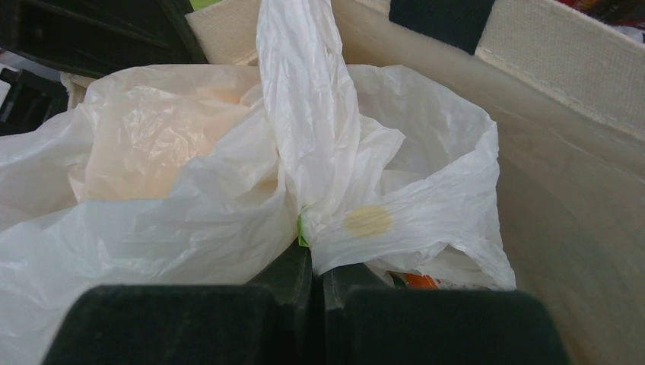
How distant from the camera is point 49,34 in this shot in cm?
12.9

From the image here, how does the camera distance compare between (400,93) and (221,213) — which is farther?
(400,93)

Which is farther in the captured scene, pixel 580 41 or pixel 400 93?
pixel 400 93

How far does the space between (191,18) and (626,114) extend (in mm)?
175

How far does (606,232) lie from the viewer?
0.511 ft

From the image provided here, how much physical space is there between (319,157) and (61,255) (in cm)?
8.5

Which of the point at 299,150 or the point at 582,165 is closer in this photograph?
the point at 299,150

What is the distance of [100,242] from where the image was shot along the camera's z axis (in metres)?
0.097

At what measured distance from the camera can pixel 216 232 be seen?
0.103m

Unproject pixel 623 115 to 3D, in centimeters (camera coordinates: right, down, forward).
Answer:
(10.8, -2.5, 11.7)

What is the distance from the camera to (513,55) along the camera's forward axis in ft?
0.421

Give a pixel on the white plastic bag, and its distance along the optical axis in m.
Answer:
[190,220], 0.101 m

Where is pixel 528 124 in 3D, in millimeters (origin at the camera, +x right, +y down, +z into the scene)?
(93, -28, 148)

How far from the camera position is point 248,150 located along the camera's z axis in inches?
4.58

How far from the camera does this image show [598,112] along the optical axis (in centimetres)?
12.2

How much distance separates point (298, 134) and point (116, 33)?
9.6 centimetres

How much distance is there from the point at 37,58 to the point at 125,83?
1.30 inches

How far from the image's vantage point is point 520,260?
0.795 feet
